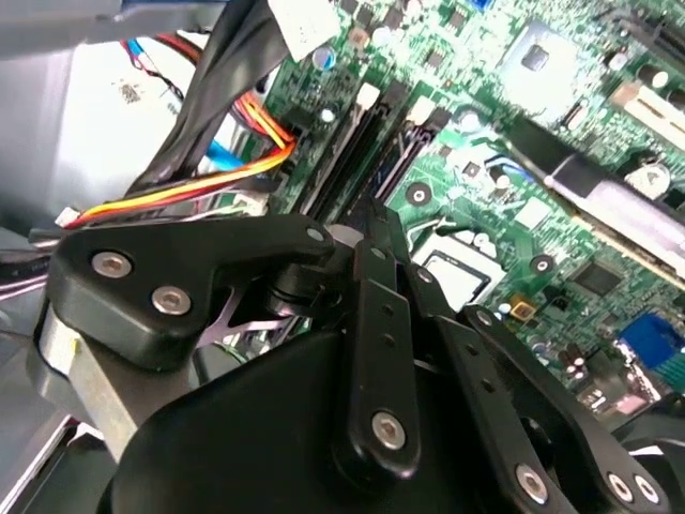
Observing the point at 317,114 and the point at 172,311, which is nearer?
the point at 172,311

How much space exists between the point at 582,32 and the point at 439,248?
0.344 feet

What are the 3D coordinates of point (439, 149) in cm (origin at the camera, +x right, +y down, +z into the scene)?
(4.3, -4.6, 18.7)

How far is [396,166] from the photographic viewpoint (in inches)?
7.17

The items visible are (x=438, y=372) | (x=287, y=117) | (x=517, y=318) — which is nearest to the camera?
(x=438, y=372)

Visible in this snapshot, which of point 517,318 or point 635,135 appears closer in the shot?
point 635,135

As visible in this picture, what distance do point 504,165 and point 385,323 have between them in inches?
4.52

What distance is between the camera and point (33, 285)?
0.159m

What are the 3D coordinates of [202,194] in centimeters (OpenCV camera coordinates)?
(-4.9, -2.1, 15.1)

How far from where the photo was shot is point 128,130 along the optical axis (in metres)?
0.207

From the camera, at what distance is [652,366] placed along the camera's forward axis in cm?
21.1

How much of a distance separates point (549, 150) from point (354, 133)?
0.075 m

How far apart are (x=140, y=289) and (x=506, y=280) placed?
19.0cm

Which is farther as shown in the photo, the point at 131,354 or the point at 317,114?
the point at 317,114

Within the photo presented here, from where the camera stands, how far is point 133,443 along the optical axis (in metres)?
0.056

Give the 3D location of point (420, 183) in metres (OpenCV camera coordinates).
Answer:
(0.036, -0.032, 0.195)

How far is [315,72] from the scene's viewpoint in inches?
6.77

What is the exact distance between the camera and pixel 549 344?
24.1cm

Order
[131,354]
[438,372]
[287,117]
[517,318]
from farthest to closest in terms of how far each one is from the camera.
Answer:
[517,318]
[287,117]
[438,372]
[131,354]

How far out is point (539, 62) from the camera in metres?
0.166

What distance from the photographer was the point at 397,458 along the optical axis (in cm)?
6.1

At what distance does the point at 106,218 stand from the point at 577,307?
230 mm

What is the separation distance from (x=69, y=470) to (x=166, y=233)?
23.0 cm
